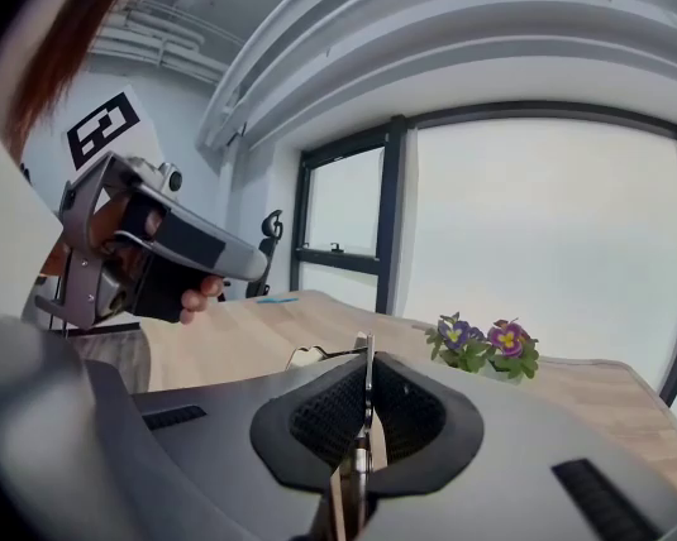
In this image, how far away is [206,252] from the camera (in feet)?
0.369

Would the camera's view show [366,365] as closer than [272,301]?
Yes

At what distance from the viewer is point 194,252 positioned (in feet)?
0.352

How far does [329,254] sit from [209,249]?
4.134 feet

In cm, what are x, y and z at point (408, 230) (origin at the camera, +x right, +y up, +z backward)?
(38.5, 22.3, -99.8)

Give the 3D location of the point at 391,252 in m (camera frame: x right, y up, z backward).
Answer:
(0.279, 0.097, -0.974)

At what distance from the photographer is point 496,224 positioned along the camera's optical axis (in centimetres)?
67.7

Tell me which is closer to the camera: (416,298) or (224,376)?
(224,376)

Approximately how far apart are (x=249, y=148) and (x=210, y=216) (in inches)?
33.51

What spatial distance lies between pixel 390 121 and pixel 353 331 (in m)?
1.163

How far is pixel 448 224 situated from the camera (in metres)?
0.846

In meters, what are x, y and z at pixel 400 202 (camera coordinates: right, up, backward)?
(0.332, 0.371, -0.961)

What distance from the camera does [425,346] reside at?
0.480 m

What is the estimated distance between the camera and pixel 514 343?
0.233 m

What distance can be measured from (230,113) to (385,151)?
134.7cm

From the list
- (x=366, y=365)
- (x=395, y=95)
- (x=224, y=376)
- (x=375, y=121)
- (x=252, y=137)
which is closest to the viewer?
(x=366, y=365)

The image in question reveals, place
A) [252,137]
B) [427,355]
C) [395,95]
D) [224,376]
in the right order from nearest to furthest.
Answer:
[224,376], [427,355], [395,95], [252,137]

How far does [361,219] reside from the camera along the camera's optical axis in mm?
1194

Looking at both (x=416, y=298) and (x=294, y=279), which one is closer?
(x=416, y=298)

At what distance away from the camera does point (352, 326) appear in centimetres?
61.7

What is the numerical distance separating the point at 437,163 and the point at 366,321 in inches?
35.10

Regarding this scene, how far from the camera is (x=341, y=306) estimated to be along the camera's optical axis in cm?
80.9

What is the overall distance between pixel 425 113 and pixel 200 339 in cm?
139.0
